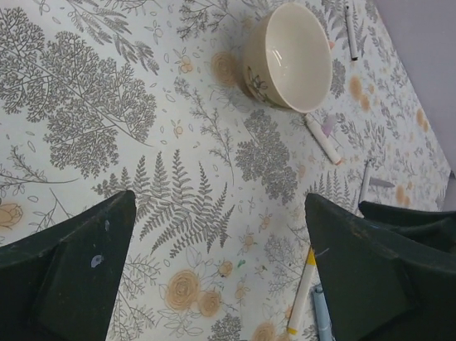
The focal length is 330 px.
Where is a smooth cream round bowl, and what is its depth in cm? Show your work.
Position in the image: (287, 60)
Edges: (279, 107), (298, 4)
Size in pixels = √((298 - 279)² + (107 - 4)²) = 105 px
Actual size ≈ 11.5 cm
Distance = focal length × actual size / size in pixels = 330 × 11.5 / 105 = 36.1 cm
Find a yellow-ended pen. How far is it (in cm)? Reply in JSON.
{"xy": [303, 291], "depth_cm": 44.8}
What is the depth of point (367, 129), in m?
0.571
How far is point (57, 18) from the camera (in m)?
0.251
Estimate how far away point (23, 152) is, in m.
0.236
